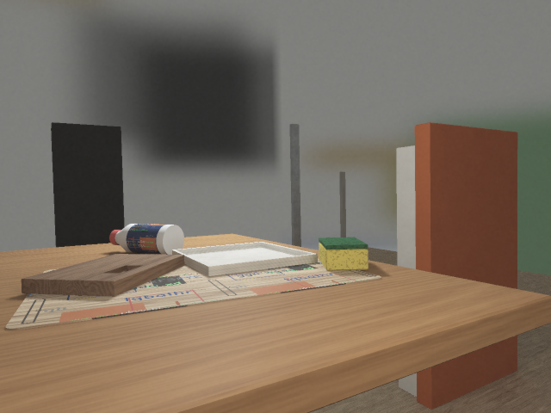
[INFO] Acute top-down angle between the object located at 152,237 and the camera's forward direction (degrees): 62°
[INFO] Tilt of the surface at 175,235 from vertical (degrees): 0°
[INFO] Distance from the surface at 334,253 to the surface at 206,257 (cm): 22.4 centimeters
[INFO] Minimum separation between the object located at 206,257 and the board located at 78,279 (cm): 0.4 centimeters
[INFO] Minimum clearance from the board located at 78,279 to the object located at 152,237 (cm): 6.8 centimeters
